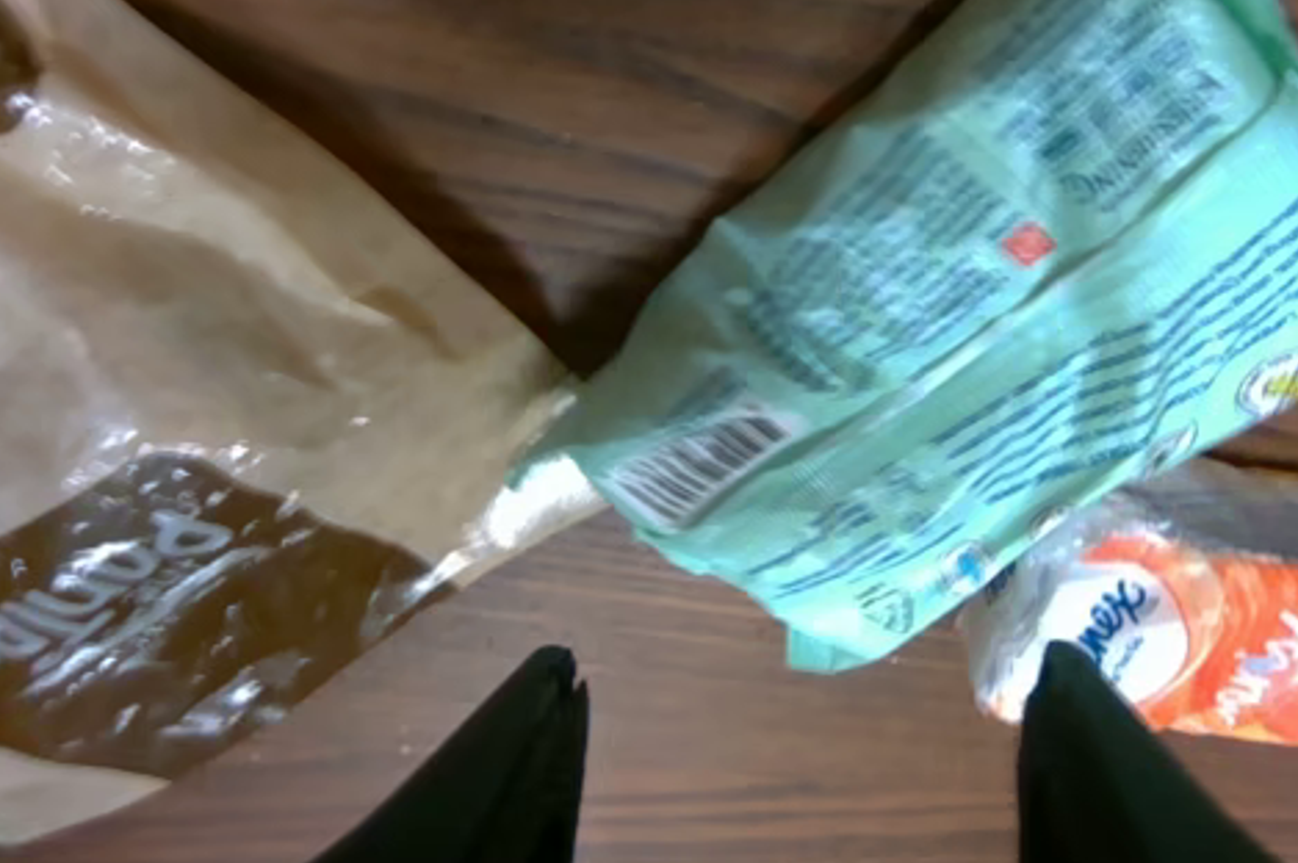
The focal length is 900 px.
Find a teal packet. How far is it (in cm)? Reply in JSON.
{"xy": [1069, 261], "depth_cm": 11.4}
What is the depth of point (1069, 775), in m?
0.07
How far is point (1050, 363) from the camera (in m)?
0.12
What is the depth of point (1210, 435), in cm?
12.8
